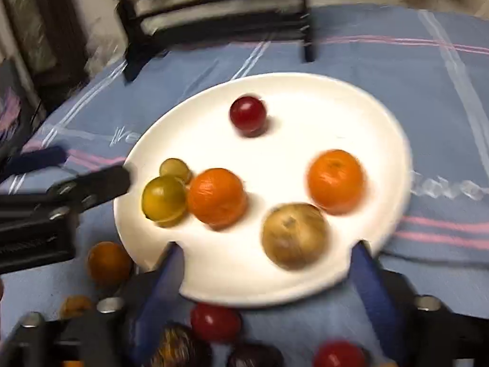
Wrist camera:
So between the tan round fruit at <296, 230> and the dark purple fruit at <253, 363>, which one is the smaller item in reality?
dark purple fruit

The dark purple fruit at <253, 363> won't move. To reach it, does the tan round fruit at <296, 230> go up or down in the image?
down

